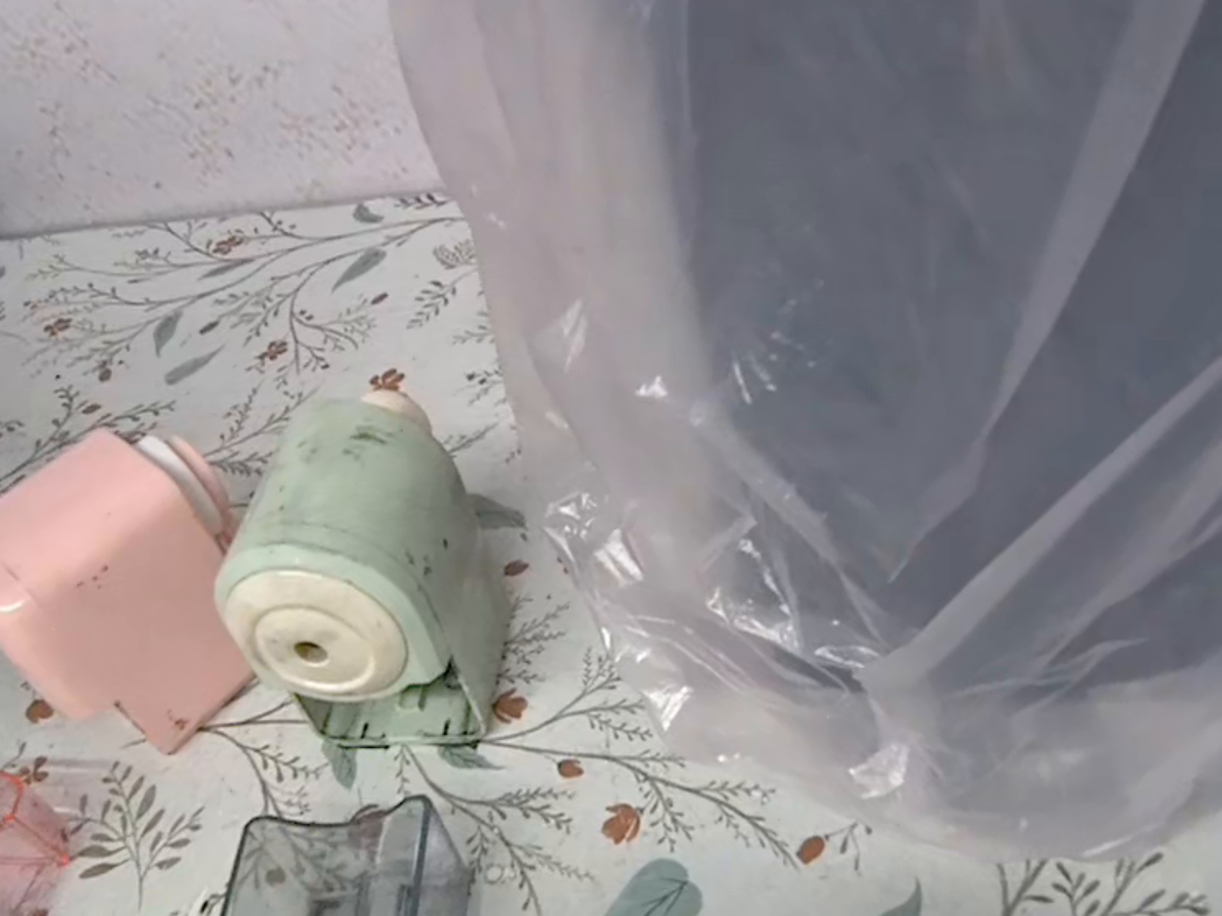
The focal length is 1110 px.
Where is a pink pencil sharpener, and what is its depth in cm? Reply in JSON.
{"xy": [81, 568], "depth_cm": 31.4}
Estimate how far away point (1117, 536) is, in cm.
18.8
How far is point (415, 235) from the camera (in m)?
0.542
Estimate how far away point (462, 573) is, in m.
0.321
